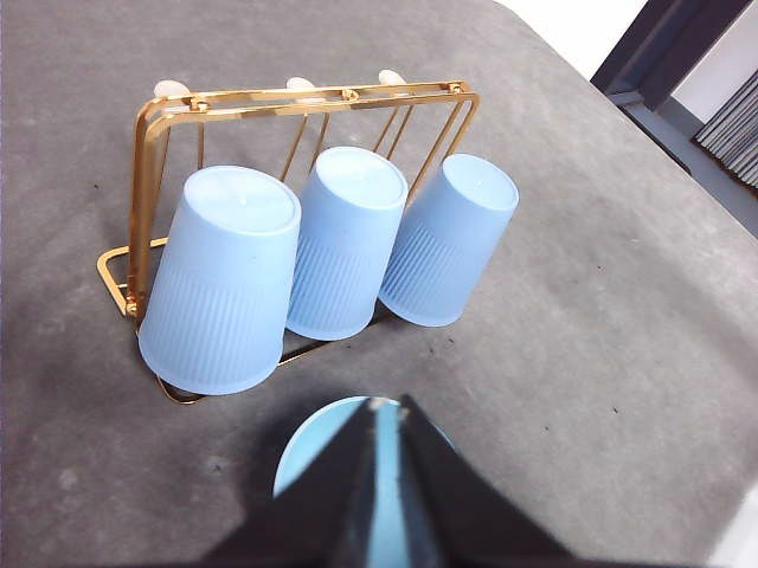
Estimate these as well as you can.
Figure out whether the cup at pixel <211, 330> lies left or right of the hand.
left
fingertips to the cup at pixel <211, 330>, forward component along the gripper's pointing direction only?
roughly 151mm
